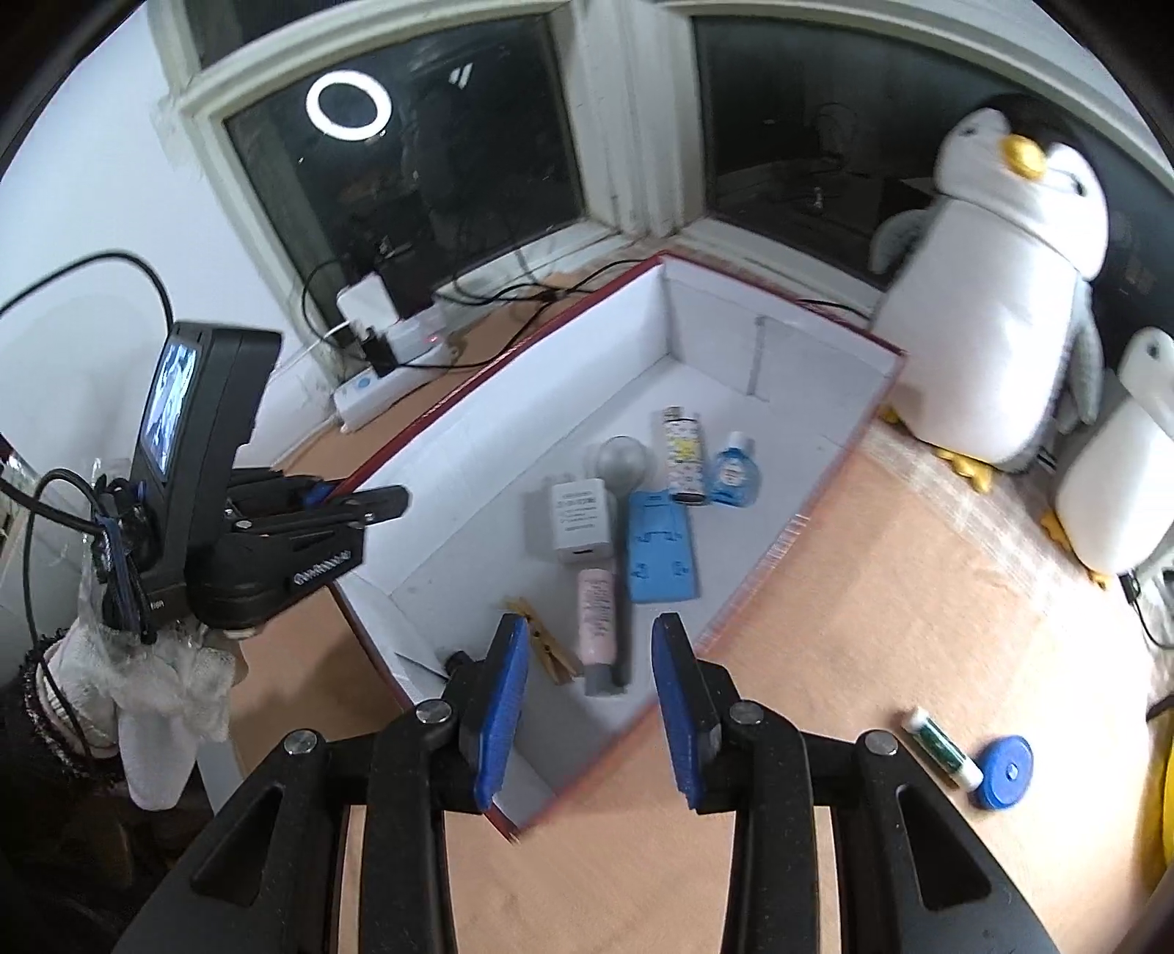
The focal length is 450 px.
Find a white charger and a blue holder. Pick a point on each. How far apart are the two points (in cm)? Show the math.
White charger: pixel (580, 518), depth ≈ 27.7 cm
Blue holder: pixel (661, 547), depth ≈ 27.6 cm
Gap across the image ≈ 5.3 cm
Depth gap = 27.7 - 27.6 = 0.1 cm
Distance = sqrt(gap across the image^2 + depth gap^2) = sqrt(5.3^2 + 0.1^2) = 5.3 cm
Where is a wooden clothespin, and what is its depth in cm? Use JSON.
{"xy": [547, 646], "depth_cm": 25.2}
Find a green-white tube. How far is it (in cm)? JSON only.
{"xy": [940, 749], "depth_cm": 17.2}
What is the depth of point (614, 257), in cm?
50.2
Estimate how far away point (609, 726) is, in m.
0.231
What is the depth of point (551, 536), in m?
0.300
